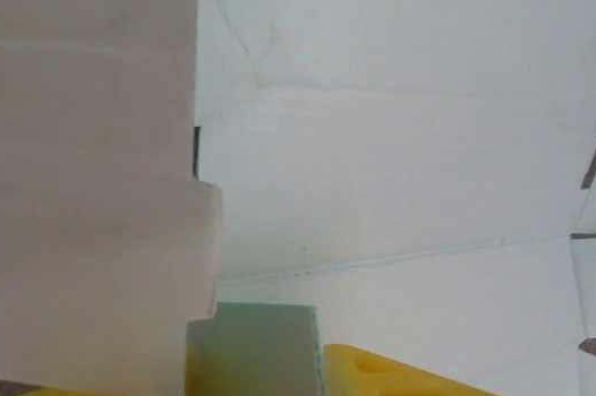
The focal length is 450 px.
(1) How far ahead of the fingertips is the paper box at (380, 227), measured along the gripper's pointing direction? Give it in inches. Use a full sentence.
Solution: In the gripper's forward direction, the gap from the tips to the paper box at (380, 227) measures 3.4 inches.
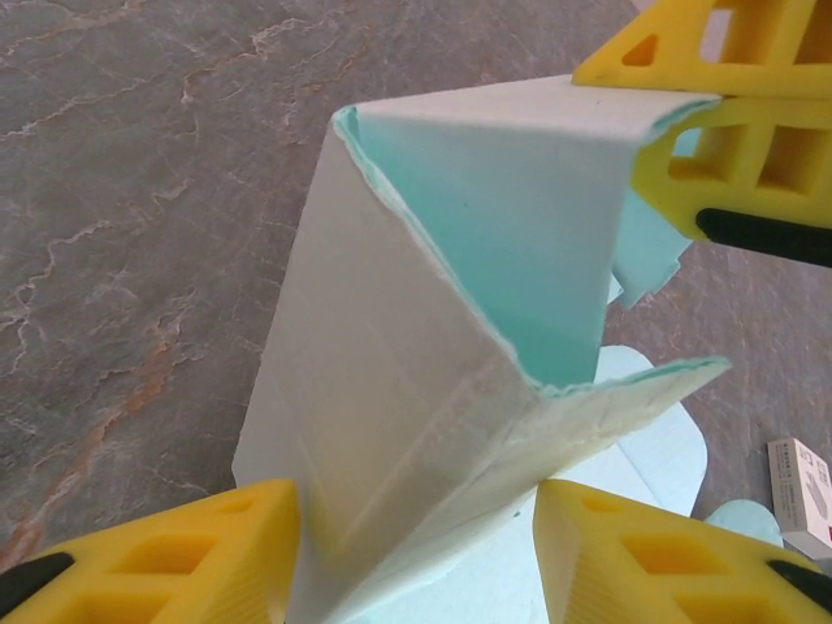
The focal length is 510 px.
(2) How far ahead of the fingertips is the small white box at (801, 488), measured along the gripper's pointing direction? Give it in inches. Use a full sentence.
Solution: In the gripper's forward direction, the gap from the tips to the small white box at (801, 488) measures 5.3 inches.
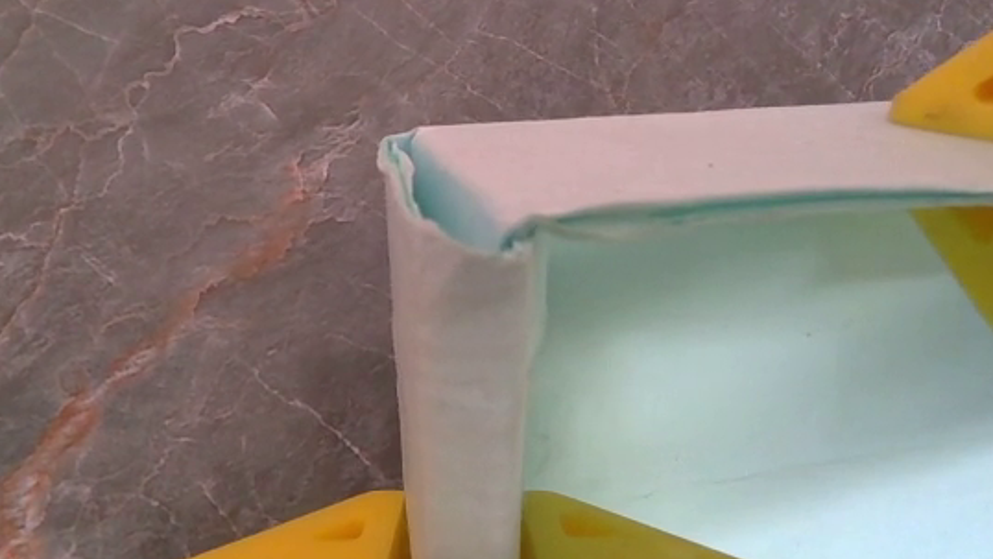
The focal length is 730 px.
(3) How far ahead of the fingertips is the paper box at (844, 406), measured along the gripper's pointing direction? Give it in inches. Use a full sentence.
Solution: In the gripper's forward direction, the gap from the tips to the paper box at (844, 406) measures 1.4 inches.
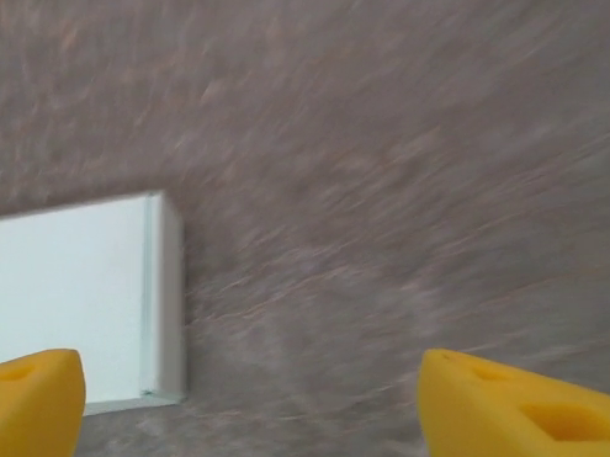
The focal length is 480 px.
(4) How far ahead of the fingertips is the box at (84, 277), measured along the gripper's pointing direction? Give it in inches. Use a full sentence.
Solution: In the gripper's forward direction, the gap from the tips to the box at (84, 277) measures 5.3 inches.
